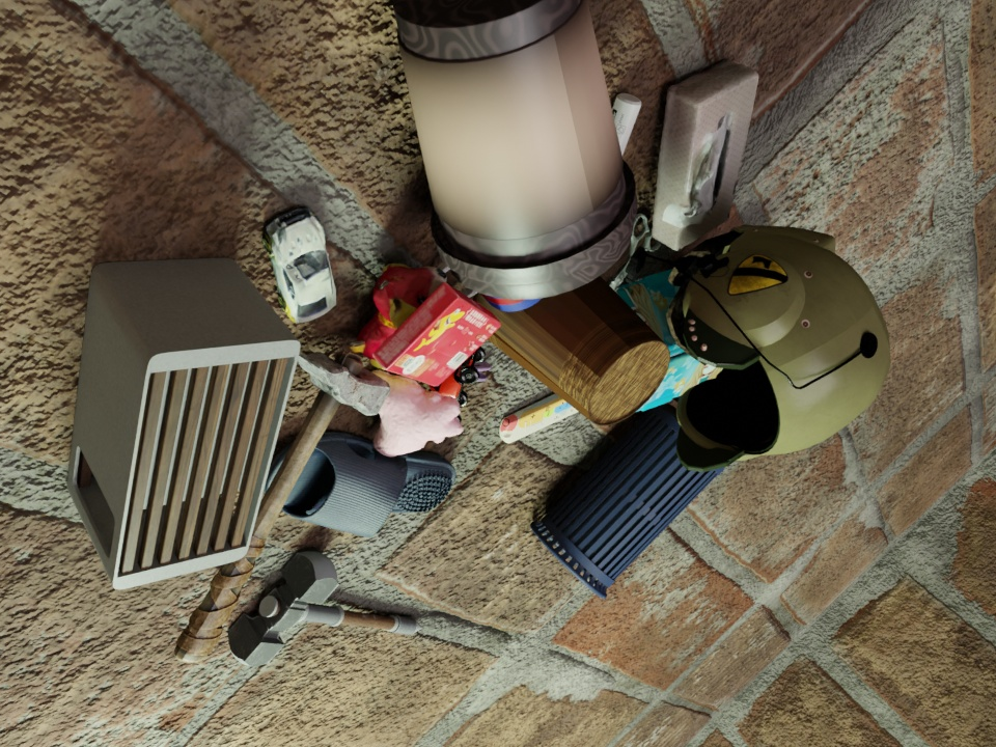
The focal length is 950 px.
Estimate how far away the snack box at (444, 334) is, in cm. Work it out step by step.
Edges: (470, 298), (397, 375)
True size ≈ 9.5 cm
Size in the image = √((470 − 397)² + (375 − 298)²) = 106 px
Depth = focal length × true size / size in the image = 950 × 9.5 / 106 = 85.1 cm
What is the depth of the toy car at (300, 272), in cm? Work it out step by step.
Edges: (287, 208), (317, 318)
True size ≈ 9.4 cm
Size in the image = √((317 − 287)² + (318 − 208)²) = 114 px
Depth = focal length × true size / size in the image = 950 × 9.4 / 114 = 78.3 cm
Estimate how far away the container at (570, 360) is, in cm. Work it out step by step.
Edges: (494, 312), (626, 418)
True size ≈ 16.7 cm
Size in the image = √((626 − 494)² + (418 − 312)²) = 169 px
Depth = focal length × true size / size in the image = 950 × 16.7 / 169 = 93.9 cm
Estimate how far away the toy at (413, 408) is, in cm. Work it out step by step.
Edges: (377, 428), (463, 428)
True size ≈ 8.5 cm
Size in the image = 463 − 377 = 86 px
Depth = focal length × true size / size in the image = 950 × 8.5 / 86 = 93.9 cm
